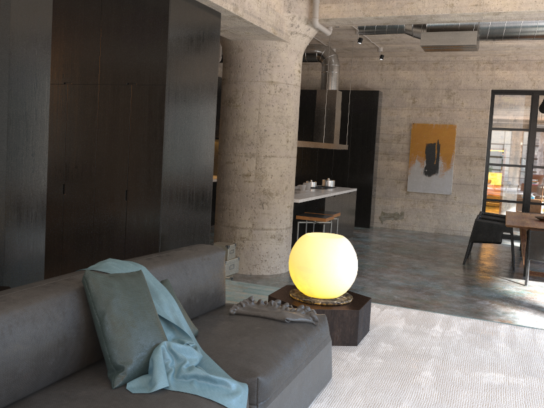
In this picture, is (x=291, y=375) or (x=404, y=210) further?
(x=404, y=210)

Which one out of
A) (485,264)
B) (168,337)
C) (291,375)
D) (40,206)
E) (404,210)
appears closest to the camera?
(168,337)

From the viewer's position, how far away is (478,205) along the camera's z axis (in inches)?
500

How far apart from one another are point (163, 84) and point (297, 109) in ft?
9.91

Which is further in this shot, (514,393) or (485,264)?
(485,264)

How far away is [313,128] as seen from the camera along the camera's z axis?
530 inches

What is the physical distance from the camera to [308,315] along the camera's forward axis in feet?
9.87

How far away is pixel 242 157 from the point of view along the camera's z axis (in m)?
7.63

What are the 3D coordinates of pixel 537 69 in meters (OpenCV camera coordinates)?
(5.36, -2.72, 12.09)

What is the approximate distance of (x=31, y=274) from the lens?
377cm

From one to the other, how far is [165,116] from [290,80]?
2.87m

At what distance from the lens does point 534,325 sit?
245 inches

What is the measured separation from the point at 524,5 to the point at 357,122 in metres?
6.59

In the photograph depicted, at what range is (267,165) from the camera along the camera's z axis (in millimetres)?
7632

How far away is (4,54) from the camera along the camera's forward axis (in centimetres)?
338

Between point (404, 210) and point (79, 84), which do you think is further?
point (404, 210)

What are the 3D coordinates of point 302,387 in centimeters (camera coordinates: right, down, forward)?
(14, 83, 272)

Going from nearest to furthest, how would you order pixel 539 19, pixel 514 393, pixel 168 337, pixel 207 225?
pixel 168 337 → pixel 514 393 → pixel 207 225 → pixel 539 19

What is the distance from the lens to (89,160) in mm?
5500

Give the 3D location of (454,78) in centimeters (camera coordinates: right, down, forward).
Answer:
(387, -268, 1267)

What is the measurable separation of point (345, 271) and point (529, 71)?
10084 millimetres

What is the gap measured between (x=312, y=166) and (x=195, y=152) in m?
7.98

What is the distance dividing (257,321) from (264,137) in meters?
4.96
